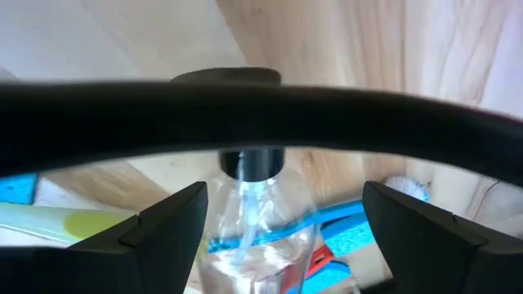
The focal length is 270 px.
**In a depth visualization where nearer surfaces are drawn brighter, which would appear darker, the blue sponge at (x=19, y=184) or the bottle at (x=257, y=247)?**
The bottle.

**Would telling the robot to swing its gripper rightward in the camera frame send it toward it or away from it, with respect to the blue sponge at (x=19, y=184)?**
Away from it.

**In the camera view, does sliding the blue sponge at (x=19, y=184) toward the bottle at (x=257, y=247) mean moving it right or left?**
Right.

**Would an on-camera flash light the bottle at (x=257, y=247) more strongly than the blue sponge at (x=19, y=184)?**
No.

